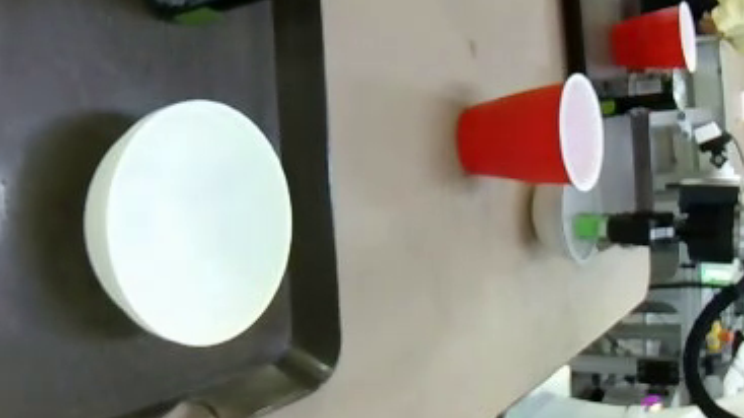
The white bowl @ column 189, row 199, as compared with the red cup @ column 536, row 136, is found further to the left in the image.
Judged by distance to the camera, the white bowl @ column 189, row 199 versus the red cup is closer.
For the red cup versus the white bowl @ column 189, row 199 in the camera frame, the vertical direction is up.
